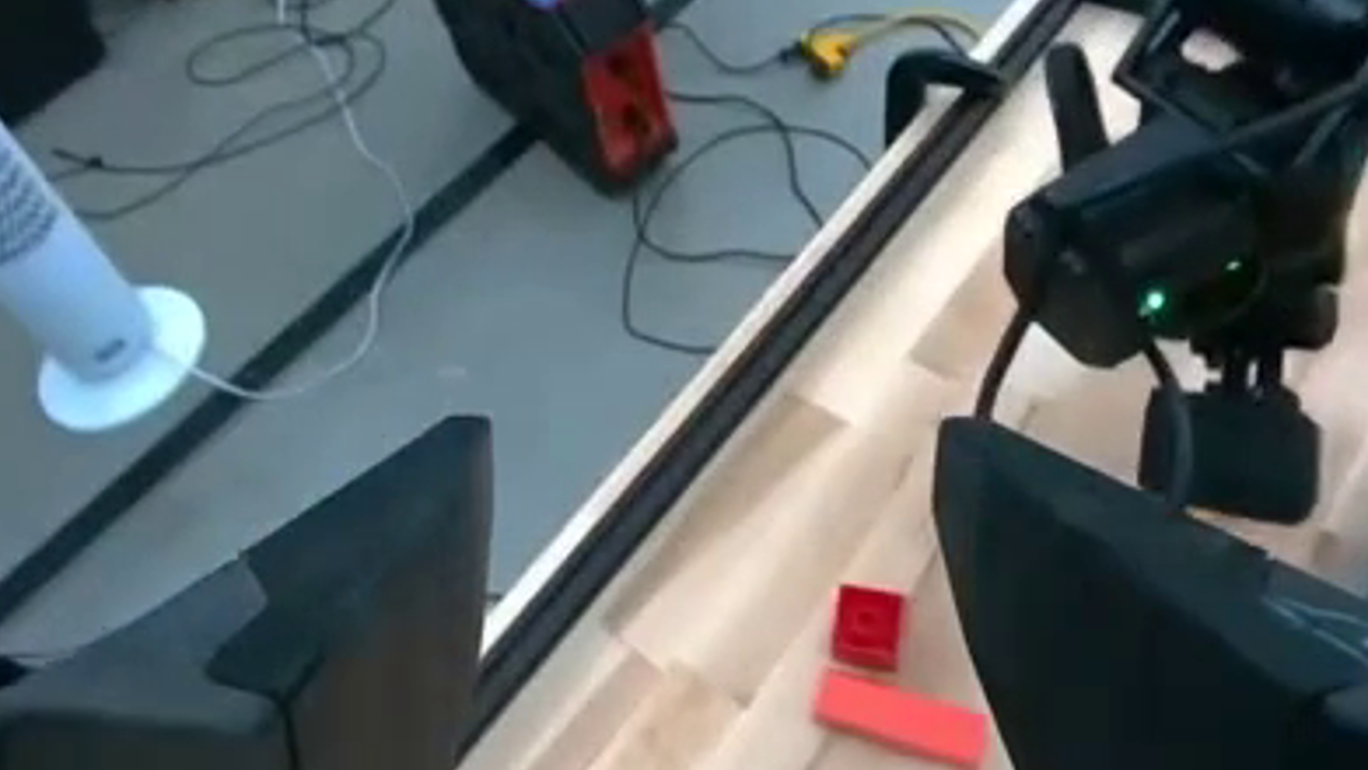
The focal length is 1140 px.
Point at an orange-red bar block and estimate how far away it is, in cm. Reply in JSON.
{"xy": [897, 719], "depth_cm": 51.6}
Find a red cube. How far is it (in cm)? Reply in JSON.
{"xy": [872, 607], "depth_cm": 54.5}
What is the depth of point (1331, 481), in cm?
56.1
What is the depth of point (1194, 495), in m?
0.430
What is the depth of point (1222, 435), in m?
0.430
